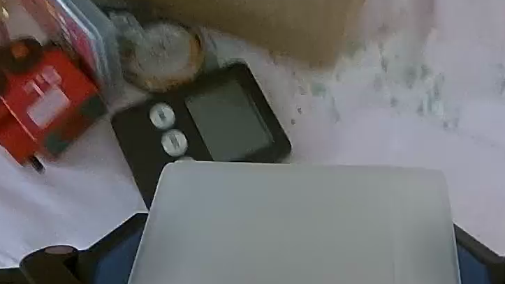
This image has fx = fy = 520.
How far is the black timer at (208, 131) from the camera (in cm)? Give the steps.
True span ≈ 6.8 cm
Edge pixels: (129, 165), (269, 105)
Span in the image = √((269 - 129)² + (165 - 105)²) = 152 px
Distance from the camera = focal length · true span / span in the image = 520 · 6.8 / 152 = 23.3 cm
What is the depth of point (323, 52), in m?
0.231
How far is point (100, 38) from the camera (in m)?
0.192
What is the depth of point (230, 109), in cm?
23.1
